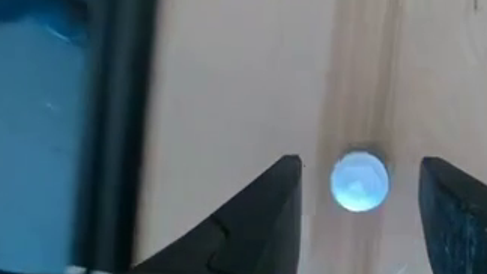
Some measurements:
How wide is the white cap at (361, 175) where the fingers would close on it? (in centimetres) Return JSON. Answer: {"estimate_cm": 2}
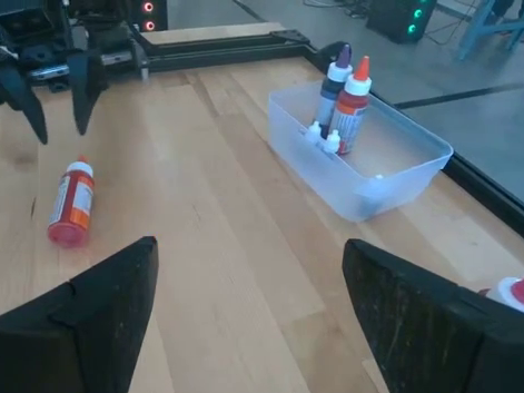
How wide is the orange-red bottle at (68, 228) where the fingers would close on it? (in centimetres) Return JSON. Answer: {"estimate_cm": 3}
